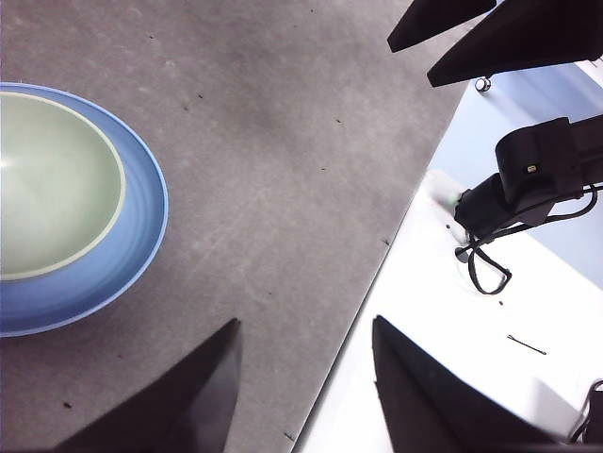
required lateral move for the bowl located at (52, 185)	left
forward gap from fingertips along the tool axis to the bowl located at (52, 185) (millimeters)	191
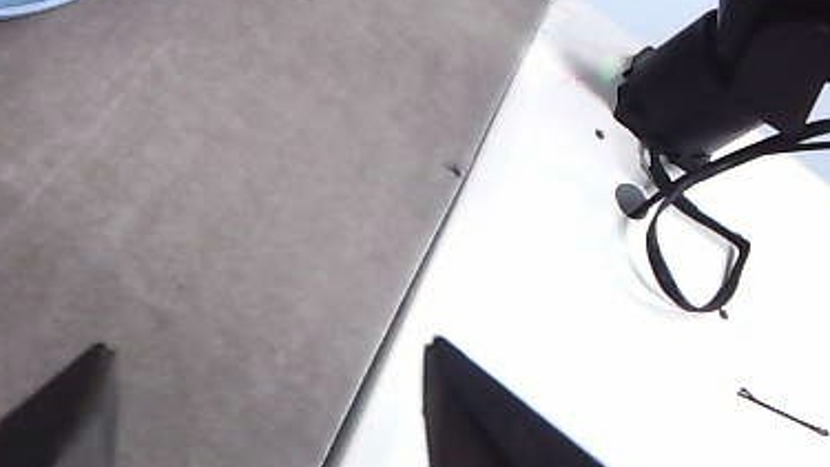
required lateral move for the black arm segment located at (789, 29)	right
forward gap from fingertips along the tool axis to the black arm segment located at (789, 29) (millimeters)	298
